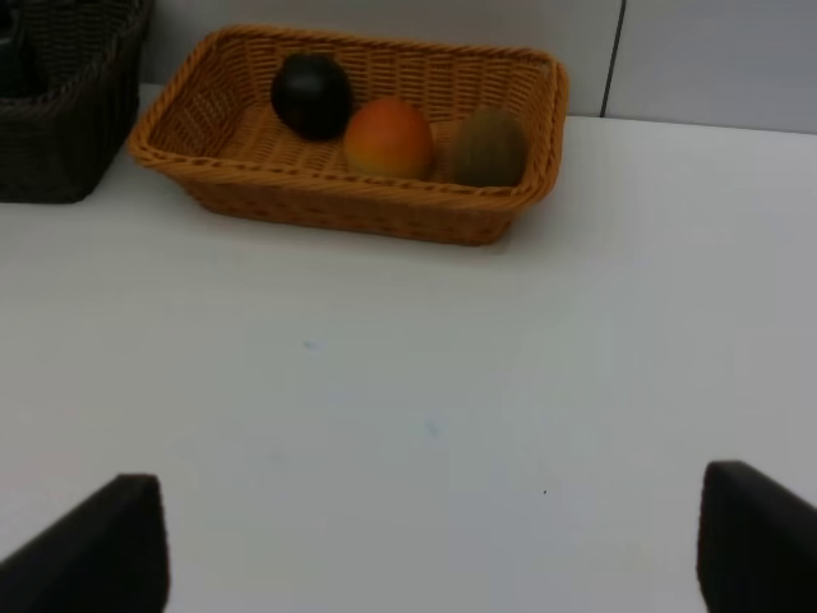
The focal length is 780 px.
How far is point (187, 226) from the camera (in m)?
0.571
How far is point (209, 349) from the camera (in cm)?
48.9
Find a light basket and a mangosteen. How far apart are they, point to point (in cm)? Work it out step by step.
Light basket: pixel (345, 211), depth ≈ 53.6 cm
Mangosteen: pixel (312, 96), depth ≈ 59.5 cm
Difference in the image plane ≈ 9.9 cm
Depth difference = 59.5 - 53.6 = 5.9 cm
Total distance = √(difference in the image plane² + depth difference²) = √(9.9² + 5.9²) = 11.5 cm
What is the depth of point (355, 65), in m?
0.655
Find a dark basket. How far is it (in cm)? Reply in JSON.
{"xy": [63, 115], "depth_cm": 52.7}
